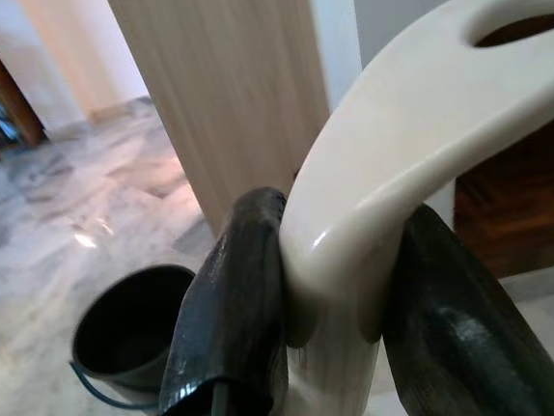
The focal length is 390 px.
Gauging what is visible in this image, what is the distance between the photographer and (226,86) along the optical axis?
1039 millimetres

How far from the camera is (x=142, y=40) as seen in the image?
964 millimetres

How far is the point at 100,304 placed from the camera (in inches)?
34.70

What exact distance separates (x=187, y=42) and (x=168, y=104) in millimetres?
172

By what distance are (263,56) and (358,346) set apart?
3.335ft

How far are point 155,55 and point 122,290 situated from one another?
0.584 meters

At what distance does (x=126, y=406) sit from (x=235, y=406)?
2.658 ft

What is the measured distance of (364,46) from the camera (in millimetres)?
578

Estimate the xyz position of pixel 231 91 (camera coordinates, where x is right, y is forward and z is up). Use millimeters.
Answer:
(-122, 1047, 313)

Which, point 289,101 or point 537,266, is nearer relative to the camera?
point 537,266

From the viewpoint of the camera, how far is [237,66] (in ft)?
3.318

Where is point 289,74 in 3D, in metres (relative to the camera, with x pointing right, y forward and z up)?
(0.032, 1.031, 0.352)

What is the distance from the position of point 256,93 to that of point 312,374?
1034 mm

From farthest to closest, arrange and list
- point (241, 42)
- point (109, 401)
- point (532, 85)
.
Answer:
point (241, 42) → point (109, 401) → point (532, 85)

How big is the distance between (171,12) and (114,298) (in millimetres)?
690

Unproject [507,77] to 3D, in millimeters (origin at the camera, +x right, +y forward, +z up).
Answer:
(45, 76, 25)

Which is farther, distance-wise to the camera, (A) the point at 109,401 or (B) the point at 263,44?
(B) the point at 263,44

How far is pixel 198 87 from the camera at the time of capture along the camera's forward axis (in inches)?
40.81

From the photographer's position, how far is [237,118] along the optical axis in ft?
3.587

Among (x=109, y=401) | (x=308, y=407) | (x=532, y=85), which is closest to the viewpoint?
(x=532, y=85)

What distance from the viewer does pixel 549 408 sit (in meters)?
0.067

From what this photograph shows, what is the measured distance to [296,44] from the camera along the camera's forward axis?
99.0cm
